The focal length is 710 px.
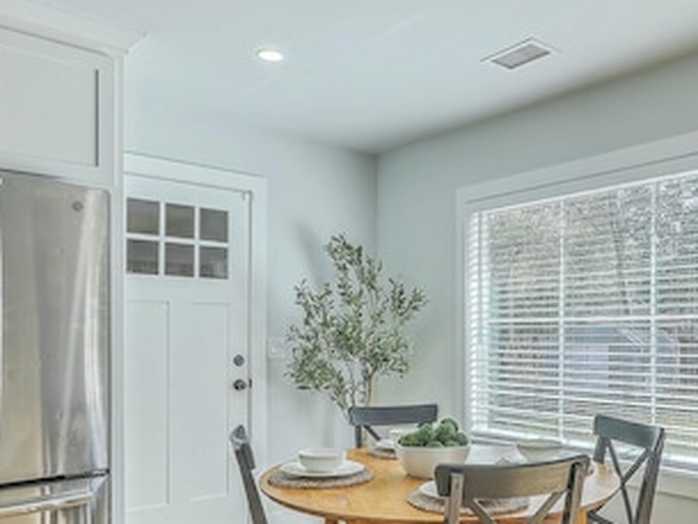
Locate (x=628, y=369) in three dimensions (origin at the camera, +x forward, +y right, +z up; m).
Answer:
(3.25, 1.34, -0.51)

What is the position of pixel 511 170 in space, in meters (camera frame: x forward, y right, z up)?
(3.94, 0.91, 0.50)

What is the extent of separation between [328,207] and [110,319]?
6.64ft

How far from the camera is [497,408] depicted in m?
3.95

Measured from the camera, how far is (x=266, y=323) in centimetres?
435

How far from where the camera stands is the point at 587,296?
3.51 meters

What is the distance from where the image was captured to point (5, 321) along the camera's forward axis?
8.72 feet

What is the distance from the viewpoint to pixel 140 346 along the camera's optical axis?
3.92 m

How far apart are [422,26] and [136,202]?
6.11 ft

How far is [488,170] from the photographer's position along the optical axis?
13.4 feet

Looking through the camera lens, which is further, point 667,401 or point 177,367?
point 177,367

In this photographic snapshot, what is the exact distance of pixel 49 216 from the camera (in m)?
2.78

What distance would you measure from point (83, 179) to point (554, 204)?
88.6 inches

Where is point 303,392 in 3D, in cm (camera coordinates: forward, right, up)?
(444, -27, -82)

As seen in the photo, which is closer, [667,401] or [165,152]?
[667,401]

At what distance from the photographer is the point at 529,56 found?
320 centimetres

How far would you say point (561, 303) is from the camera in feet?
11.9

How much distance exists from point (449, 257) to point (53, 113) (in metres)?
2.27

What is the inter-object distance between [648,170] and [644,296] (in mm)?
580

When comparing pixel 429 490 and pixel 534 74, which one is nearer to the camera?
pixel 429 490

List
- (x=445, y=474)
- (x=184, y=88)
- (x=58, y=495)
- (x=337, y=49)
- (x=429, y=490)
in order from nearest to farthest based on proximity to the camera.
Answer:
1. (x=445, y=474)
2. (x=429, y=490)
3. (x=58, y=495)
4. (x=337, y=49)
5. (x=184, y=88)

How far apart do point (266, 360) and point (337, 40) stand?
1.98 metres

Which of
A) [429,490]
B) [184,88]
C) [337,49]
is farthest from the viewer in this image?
[184,88]
